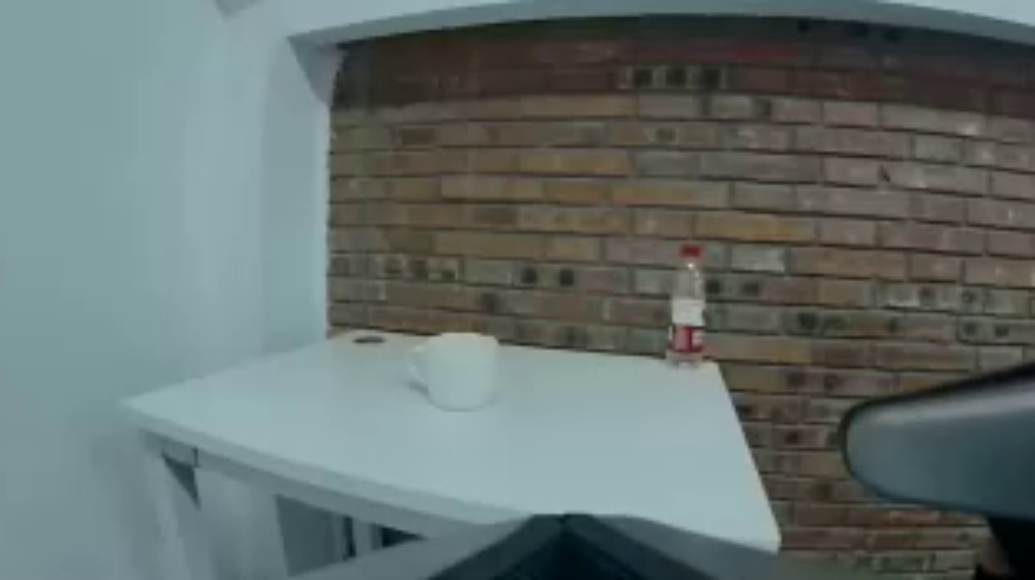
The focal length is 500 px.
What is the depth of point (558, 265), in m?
0.998
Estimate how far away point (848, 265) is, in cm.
85.7
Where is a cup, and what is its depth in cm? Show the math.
Location: (453, 370)
Edge pixels: (413, 372), (499, 372)
Size in the image = 499 - 413 = 86 px
Physical size ≈ 11.7 cm
Distance = focal length * physical size / size in the image = 500 * 11.7 / 86 = 68.0 cm
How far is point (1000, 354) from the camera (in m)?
0.783
